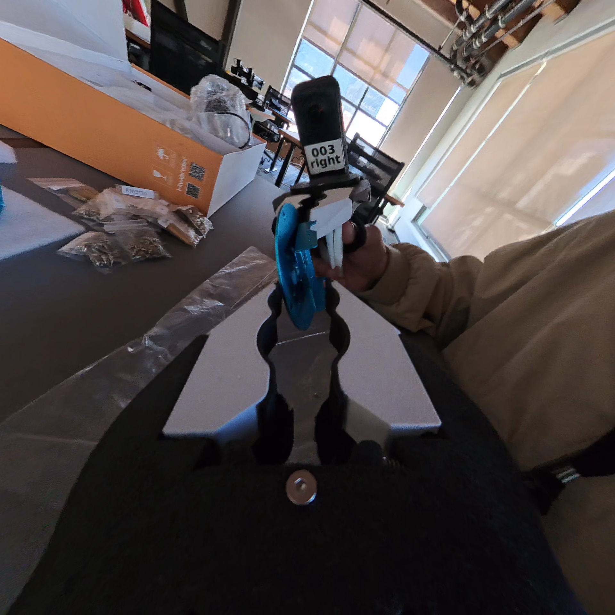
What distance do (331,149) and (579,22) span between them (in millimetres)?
4778

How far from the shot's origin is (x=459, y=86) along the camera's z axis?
15.931ft

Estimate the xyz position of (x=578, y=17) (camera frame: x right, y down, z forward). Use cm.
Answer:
(296.5, -317.5, 282.8)

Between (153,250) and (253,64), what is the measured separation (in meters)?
6.562

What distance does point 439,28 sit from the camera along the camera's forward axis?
4.445 meters

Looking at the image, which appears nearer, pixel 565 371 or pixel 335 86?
pixel 335 86

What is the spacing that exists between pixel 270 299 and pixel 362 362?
51mm

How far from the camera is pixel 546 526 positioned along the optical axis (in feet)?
0.700

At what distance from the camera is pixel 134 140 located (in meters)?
0.299

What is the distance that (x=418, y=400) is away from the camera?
0.233 ft

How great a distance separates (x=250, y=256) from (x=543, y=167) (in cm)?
340.5

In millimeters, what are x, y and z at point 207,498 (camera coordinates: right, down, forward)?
(-19, 36, 48)

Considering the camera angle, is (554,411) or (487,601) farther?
(554,411)

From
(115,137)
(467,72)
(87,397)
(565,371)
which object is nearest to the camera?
(87,397)

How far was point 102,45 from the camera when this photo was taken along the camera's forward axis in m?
0.464

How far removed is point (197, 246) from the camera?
0.304 metres

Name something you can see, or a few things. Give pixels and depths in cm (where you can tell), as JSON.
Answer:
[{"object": "blue disc", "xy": [294, 276], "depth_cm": 14.2}, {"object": "flat clear plastic bag", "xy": [173, 332]}, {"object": "grey table", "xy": [83, 316], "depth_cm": 17.7}]

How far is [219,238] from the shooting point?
1.117ft
